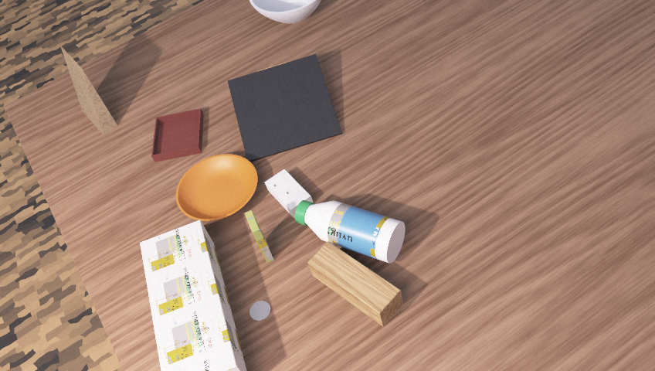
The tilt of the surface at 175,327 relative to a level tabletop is 0 deg.
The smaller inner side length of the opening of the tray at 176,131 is 7 cm.
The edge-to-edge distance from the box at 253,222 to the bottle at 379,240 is 4 cm.
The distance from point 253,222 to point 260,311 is 11 cm.
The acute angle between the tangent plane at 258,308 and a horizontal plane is 0 deg.
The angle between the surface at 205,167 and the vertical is 43 deg.
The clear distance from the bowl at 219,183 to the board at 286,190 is 1 cm.
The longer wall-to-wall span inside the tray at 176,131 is 8 cm.
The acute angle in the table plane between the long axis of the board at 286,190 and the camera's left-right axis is 54 deg.
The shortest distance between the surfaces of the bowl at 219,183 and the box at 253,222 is 5 cm.
